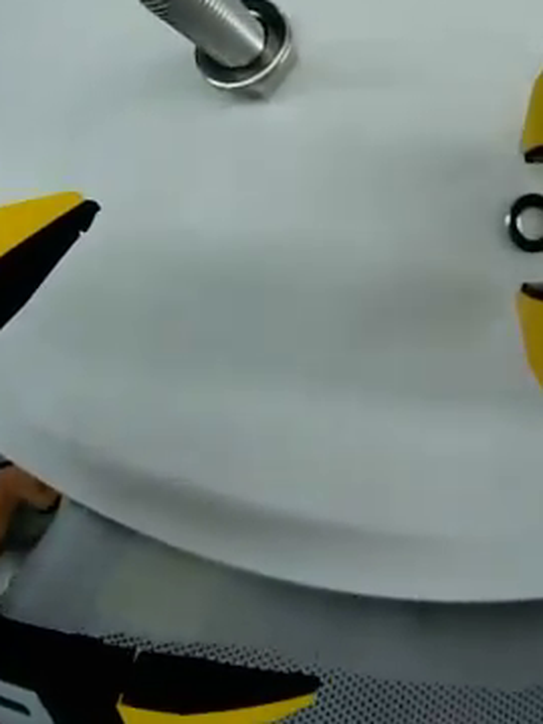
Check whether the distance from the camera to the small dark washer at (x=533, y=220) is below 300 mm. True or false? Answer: True
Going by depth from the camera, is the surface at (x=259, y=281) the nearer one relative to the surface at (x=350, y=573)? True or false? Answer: True
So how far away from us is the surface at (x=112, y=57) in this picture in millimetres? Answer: About 153 mm
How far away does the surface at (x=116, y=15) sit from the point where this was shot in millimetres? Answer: About 146 mm
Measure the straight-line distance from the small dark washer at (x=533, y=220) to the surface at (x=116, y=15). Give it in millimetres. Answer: About 206 mm
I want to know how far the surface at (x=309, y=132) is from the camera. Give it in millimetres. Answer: About 130 mm
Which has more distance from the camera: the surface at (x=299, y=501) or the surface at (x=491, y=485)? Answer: The surface at (x=299, y=501)
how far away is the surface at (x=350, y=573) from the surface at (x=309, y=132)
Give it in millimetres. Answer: About 185 mm
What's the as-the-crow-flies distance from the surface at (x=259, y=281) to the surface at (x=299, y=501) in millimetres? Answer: About 92 mm
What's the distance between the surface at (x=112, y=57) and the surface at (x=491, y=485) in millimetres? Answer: About 244 mm
